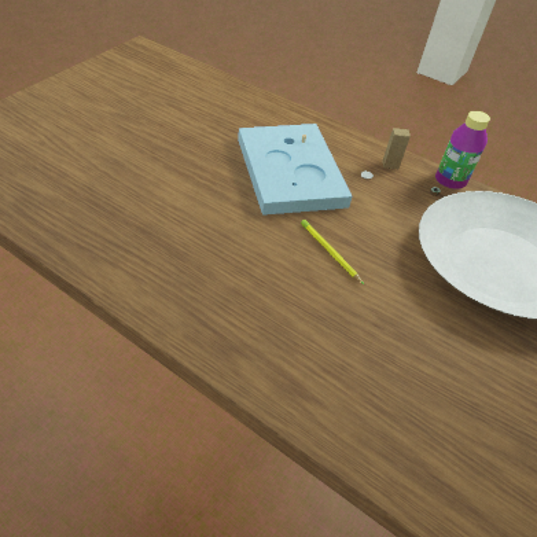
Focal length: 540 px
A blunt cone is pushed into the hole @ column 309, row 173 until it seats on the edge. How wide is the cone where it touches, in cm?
4.9
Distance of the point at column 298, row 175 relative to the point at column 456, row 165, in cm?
23.8
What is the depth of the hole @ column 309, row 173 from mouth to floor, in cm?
0.5
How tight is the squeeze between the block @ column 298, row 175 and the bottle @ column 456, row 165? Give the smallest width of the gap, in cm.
16.3
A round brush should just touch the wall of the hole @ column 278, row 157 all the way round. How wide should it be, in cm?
4.1
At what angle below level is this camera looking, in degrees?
46
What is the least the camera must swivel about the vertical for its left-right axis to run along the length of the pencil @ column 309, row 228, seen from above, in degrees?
57
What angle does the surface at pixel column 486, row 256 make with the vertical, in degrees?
90
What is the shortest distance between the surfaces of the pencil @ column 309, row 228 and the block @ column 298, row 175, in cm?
2.5
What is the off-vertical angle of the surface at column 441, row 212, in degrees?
57
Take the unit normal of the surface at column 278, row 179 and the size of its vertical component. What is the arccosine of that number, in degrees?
0
